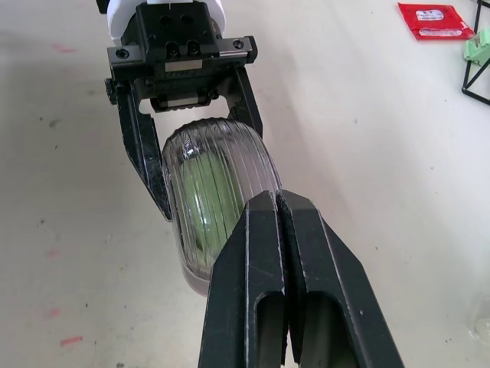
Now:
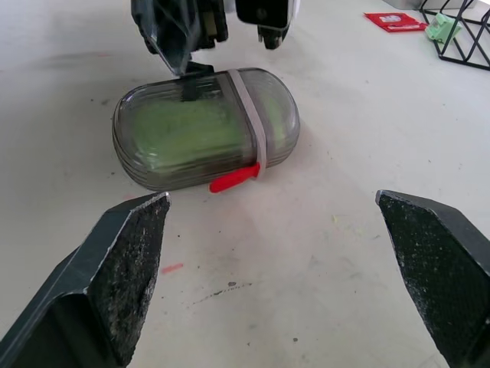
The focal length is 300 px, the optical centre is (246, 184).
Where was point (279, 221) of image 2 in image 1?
[185, 304]
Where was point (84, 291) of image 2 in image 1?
on the gripper
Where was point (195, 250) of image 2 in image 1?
[97, 324]
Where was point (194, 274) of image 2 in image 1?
[89, 350]
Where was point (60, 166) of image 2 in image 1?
out of view
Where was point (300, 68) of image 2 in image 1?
[286, 91]
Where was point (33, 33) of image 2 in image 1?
out of view
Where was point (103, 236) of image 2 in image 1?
on the gripper
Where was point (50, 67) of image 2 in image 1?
[7, 60]
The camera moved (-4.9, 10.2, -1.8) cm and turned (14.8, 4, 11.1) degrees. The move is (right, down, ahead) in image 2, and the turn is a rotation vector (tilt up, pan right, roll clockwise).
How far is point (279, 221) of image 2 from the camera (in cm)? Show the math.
Match in image 1: (185, 304)
Lens distortion: small
With the camera's turn undone = (185, 304) rotated by (-14.8, -4, -11.1) degrees = (188, 424)
Disparity in y = 424 - 221 = 203 px
Pixels from centre = 424 - 184 = 240 px
Depth = (focal length × move down - pixels from centre × move ahead) / disparity = (300 × 10.2 - 240 × (-1.8)) / 203 = (3060 - (-432)) / 203 = 3492 / 203 = 17.2 cm
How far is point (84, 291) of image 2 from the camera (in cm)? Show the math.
Match in image 1: it moves with the camera, so can't triangulate
Depth by eye ≈ 5.5 cm
